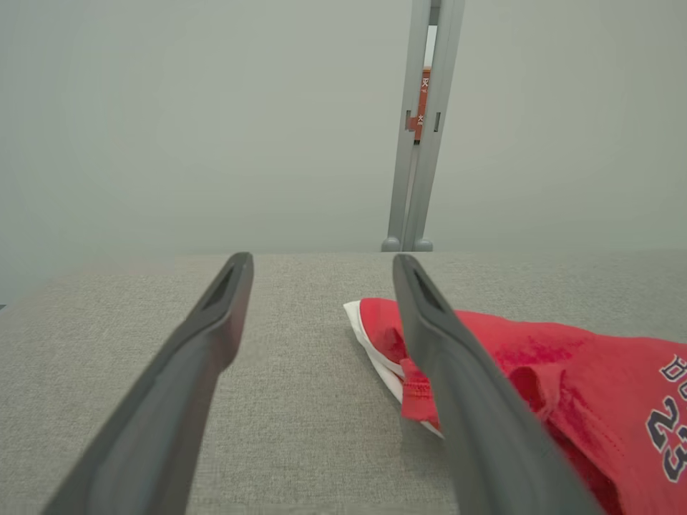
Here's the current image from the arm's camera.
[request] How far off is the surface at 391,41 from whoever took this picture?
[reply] 583 millimetres
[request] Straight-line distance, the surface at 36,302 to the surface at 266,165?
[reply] 434 millimetres
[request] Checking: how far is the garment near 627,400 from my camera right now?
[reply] 185 millimetres
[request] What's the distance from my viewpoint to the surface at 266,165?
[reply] 663 millimetres
